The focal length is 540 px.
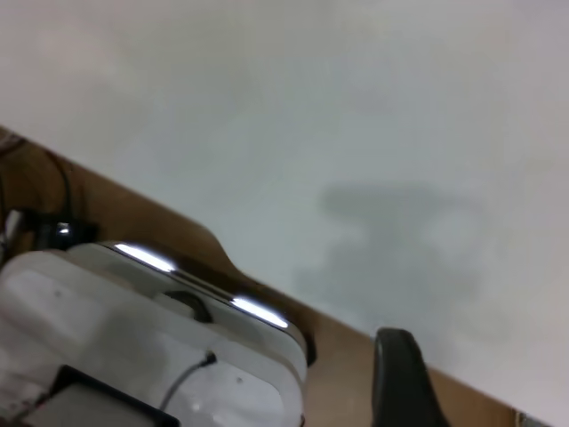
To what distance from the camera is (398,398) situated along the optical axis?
0.095m

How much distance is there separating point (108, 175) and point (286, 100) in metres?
0.191

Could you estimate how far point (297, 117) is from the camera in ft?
1.697

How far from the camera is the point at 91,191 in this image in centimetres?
57.5

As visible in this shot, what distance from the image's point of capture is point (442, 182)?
1.670 ft

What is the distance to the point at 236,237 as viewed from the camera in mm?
526

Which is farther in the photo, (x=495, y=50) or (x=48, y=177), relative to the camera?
(x=48, y=177)

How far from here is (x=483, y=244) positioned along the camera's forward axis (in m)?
0.508

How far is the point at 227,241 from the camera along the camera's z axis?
526 millimetres

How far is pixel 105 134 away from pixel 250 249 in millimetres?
181

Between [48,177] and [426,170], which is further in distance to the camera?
[48,177]

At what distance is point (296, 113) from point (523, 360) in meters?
0.315

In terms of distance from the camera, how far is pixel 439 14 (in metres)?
0.503

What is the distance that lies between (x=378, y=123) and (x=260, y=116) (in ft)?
0.369

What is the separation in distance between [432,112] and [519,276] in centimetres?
17.2

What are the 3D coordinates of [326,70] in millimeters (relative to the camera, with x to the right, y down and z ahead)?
(44, -140, 513)

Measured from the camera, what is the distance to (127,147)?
53.1 cm

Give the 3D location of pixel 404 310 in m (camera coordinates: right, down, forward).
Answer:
(0.119, 0.087, 0.516)

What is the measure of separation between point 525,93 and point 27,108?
47.5 cm

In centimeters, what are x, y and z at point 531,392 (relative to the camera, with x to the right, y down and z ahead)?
(23.5, 16.3, 51.0)
